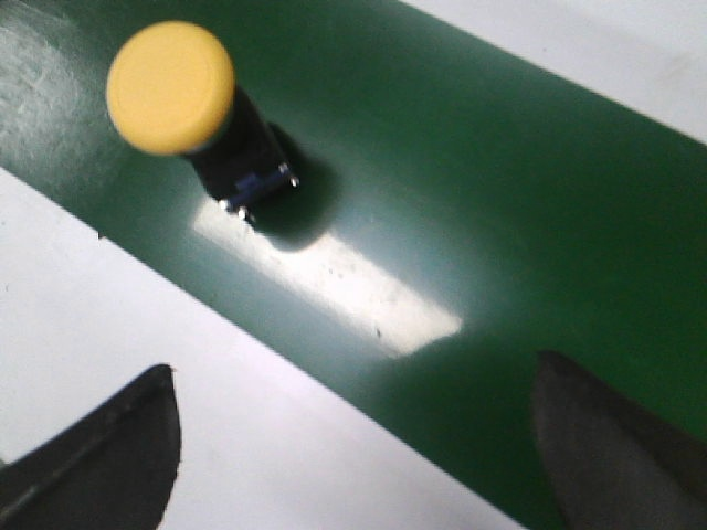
Relative to my fingers, the yellow button is on my left.
In image space, the end effector points at the yellow button after moving up.
